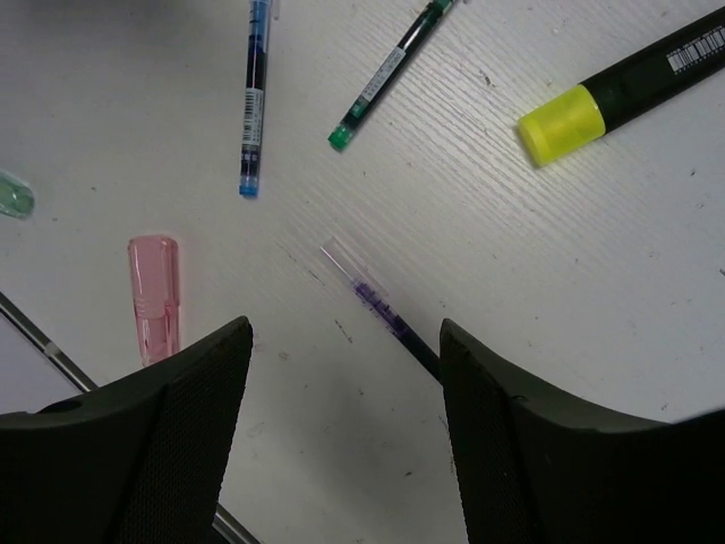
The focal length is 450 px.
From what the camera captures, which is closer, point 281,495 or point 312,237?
point 312,237

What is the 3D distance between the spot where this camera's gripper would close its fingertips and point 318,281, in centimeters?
10.7

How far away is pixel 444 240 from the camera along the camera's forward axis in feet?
0.783

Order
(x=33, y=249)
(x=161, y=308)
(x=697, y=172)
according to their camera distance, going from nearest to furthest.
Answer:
(x=697, y=172) < (x=161, y=308) < (x=33, y=249)

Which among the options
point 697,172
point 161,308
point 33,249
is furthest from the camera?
point 33,249

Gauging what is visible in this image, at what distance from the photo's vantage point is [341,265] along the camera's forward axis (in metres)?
0.250

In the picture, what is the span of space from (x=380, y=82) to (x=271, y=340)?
0.156 metres

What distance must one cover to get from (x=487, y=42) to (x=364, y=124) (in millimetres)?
74

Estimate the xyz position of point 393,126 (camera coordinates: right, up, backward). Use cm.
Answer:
(1.6, 8.1, -23.6)

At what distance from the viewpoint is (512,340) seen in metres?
0.239

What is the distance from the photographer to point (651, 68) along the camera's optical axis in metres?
0.200

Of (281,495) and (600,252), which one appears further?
(281,495)

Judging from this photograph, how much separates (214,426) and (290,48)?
0.681ft

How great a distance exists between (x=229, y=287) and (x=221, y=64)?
5.01 inches

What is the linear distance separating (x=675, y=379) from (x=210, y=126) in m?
0.287

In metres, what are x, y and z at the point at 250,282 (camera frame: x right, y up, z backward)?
(-0.066, -0.002, -0.261)

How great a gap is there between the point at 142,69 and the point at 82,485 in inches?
10.39

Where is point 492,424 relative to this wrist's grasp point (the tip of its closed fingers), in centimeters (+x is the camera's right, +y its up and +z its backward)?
(3.2, -1.2, 6.2)

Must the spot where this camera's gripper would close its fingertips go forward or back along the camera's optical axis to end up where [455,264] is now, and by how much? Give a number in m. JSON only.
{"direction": "forward", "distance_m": 0.090}

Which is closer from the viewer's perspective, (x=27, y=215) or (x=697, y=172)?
(x=697, y=172)

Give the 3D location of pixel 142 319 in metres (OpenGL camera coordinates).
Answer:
(-0.133, -0.024, -0.266)

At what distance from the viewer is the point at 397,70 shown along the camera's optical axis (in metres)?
0.227

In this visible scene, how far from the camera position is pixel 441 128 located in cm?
23.2

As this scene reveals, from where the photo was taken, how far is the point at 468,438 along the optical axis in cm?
10.7

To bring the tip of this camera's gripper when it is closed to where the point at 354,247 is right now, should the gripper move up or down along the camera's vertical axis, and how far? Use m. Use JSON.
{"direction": "up", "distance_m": 0.034}

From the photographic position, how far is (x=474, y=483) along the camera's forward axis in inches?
4.00

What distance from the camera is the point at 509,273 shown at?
0.235 m
